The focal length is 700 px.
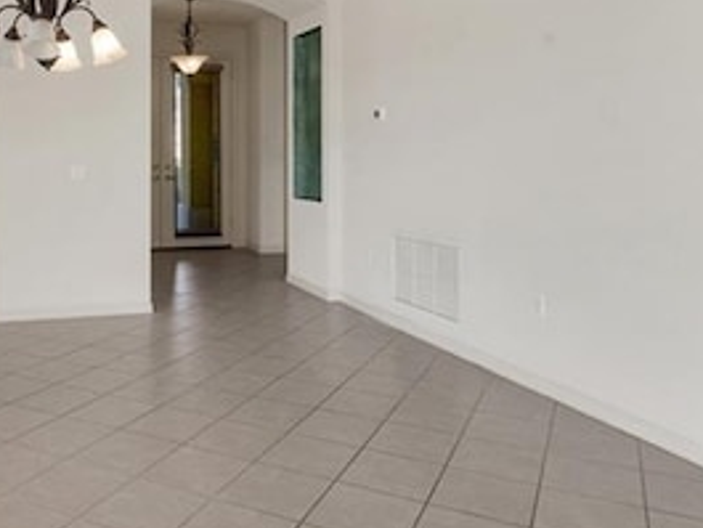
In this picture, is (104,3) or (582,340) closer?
(582,340)

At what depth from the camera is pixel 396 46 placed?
509 centimetres

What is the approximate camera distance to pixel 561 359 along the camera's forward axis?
3.95m

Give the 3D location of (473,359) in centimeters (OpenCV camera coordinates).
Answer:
(68, 54, 461)

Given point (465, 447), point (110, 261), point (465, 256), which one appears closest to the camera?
point (465, 447)

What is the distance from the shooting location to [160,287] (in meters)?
6.70

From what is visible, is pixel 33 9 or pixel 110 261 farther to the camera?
pixel 110 261

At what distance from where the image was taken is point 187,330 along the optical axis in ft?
16.8

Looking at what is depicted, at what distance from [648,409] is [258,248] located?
629 centimetres

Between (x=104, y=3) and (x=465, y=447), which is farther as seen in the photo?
(x=104, y=3)

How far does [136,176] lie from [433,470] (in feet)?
11.0

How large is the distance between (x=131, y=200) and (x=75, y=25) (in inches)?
57.6

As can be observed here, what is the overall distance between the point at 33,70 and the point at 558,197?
3759 mm

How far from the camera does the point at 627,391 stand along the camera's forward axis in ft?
11.8

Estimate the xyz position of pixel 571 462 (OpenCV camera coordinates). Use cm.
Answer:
(85, 78, 327)

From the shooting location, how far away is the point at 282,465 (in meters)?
3.04

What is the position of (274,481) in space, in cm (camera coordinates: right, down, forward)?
(-33, 83, 289)

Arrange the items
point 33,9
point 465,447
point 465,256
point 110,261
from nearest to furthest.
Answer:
point 33,9, point 465,447, point 465,256, point 110,261

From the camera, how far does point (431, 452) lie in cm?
328

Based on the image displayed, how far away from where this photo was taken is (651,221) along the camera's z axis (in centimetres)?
336

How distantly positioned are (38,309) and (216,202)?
4.55 m

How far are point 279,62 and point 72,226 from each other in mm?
4339

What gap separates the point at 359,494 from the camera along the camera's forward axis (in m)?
2.84
